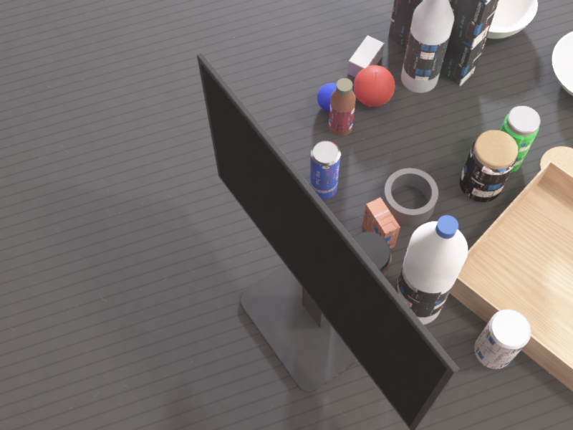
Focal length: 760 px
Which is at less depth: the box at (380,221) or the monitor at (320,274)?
monitor

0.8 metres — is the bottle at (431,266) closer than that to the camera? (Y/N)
N

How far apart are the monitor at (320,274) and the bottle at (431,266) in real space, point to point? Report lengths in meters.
0.17

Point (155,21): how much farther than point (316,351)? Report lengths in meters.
0.35

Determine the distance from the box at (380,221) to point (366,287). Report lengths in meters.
0.41

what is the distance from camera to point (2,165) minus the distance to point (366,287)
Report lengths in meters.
0.56

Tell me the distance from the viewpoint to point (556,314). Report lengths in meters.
1.35

